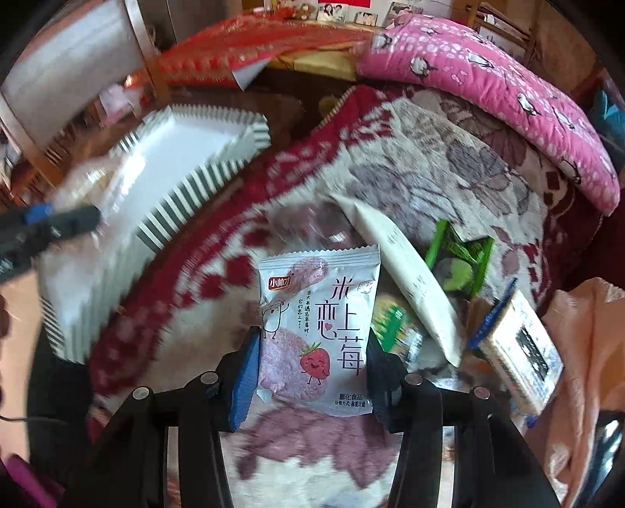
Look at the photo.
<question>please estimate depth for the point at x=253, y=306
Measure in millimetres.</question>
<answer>About 186 millimetres.</answer>
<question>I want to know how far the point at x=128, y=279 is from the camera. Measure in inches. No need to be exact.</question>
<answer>About 7 inches.</answer>
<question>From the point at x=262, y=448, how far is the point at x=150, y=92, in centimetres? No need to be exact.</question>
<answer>About 168 centimetres.</answer>
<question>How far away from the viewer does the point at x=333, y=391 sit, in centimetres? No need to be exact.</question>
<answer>About 9 centimetres.</answer>
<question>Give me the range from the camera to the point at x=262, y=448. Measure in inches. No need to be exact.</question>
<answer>About 5 inches.</answer>
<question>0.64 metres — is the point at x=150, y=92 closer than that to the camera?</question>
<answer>No.</answer>
